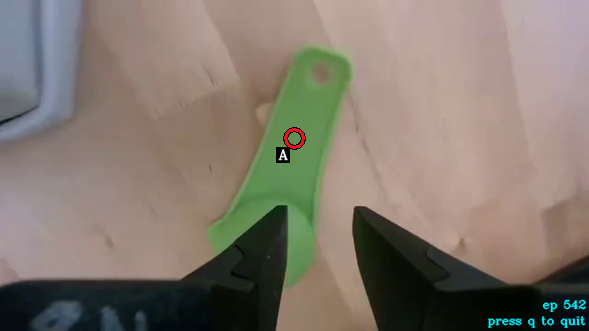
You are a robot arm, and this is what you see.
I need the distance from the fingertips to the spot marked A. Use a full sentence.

The distance from the fingertips to the spot marked A is 0.05 metres.

